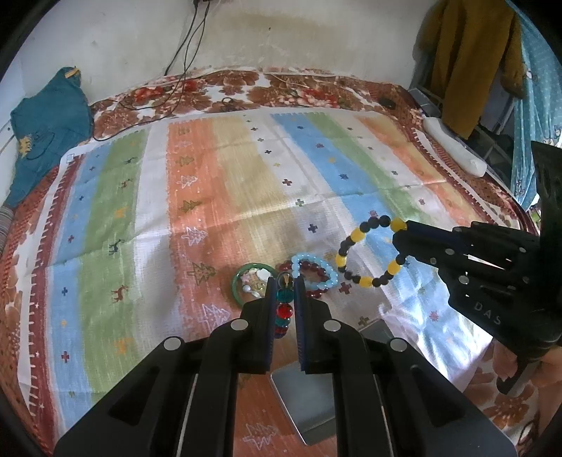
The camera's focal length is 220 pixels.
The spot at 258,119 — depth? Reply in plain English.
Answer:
In this image, the depth of the spot at 258,119 is roughly 57.7 cm.
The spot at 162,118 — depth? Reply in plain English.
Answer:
In this image, the depth of the spot at 162,118 is roughly 53.0 cm.
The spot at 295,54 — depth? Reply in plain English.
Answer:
In this image, the depth of the spot at 295,54 is roughly 73.1 cm.
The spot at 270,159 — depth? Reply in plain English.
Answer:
In this image, the depth of the spot at 270,159 is roughly 45.8 cm.
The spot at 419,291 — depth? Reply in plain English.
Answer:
In this image, the depth of the spot at 419,291 is roughly 31.6 cm.
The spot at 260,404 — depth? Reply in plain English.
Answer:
In this image, the depth of the spot at 260,404 is roughly 19.3 cm.
